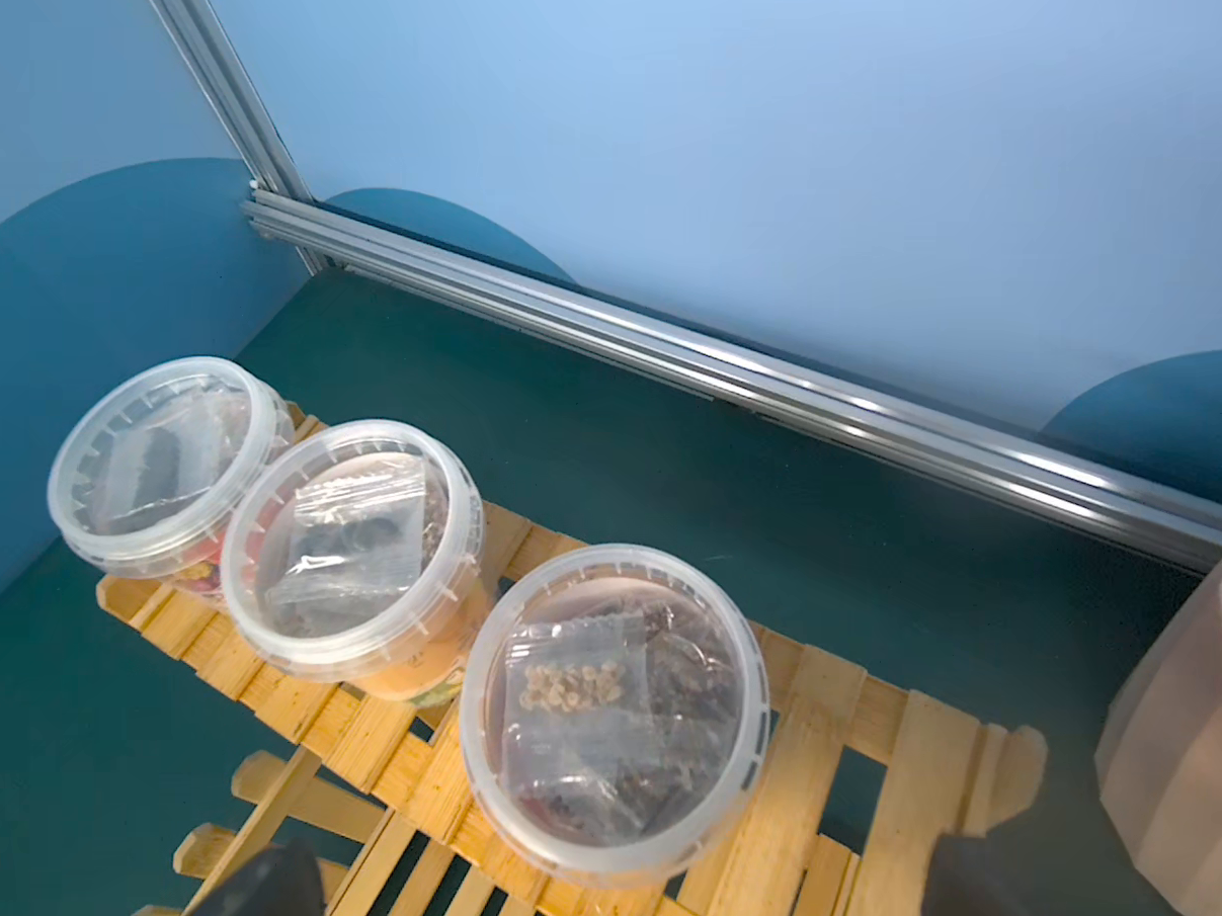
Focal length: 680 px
how far away is the orange tub @ (358, 550) from the camera in this shot
I need it in millimetres.
Answer: About 185mm.
how far away is the red tub @ (613, 711) from the camera in this shot
I need it in millimetres.
Answer: About 149mm.
how far away is the flower pot from the camera in this shot
I need it in millimetres.
Answer: About 317mm.
